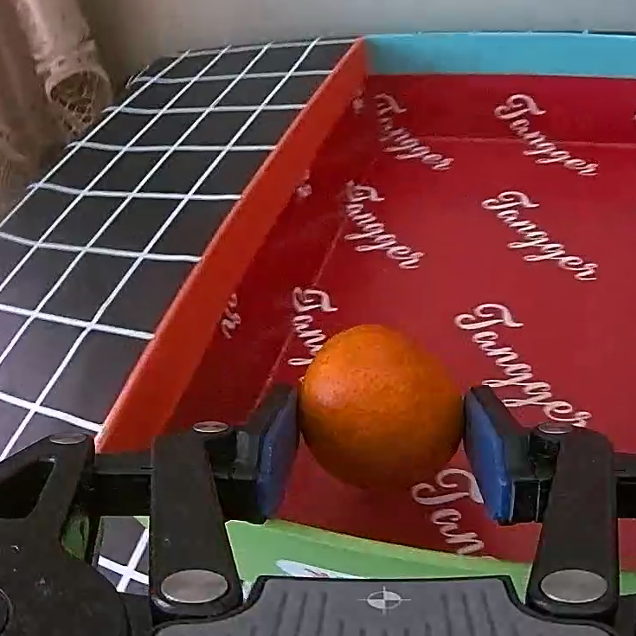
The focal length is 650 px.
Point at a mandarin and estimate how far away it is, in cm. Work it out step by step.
Pixel: (377, 401)
Edge pixels: (334, 477), (422, 349)
Size in pixels = sqrt((422 - 334)^2 + (477 - 349)^2) = 155 px
Actual size: about 3.4 cm
Depth = focal length * actual size / size in pixels = 650 * 3.4 / 155 = 14.3 cm
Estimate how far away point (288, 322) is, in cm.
23.5
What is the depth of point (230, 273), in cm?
19.9
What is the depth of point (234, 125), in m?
0.38
